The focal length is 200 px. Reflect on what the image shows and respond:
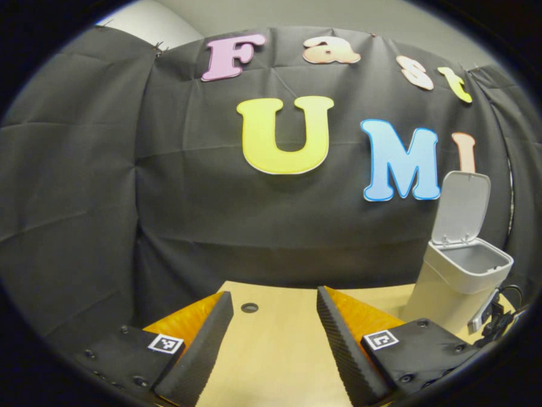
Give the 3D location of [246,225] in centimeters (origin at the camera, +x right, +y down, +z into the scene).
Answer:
(-7.6, 7.8, 59.7)

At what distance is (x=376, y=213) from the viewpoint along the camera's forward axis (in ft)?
1.744

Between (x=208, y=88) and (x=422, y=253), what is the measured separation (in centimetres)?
103.0

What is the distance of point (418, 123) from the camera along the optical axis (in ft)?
1.534

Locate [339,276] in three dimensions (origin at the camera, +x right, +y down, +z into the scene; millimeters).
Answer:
(228, 274, 572)

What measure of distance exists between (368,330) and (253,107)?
656 mm

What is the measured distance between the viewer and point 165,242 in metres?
0.650

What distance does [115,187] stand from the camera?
64.6cm

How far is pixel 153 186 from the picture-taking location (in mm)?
635

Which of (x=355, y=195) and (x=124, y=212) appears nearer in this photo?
(x=355, y=195)

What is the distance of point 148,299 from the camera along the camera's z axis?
70.5 cm

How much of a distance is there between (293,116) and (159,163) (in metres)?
0.506

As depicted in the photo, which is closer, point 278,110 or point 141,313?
point 278,110

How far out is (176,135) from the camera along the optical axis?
1.983ft

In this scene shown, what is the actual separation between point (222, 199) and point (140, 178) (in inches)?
15.03

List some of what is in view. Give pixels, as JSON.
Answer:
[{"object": "desktop", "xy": [272, 360]}, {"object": "pale garbage bin", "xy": [459, 278]}]

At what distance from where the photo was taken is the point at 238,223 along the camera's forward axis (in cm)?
60.1
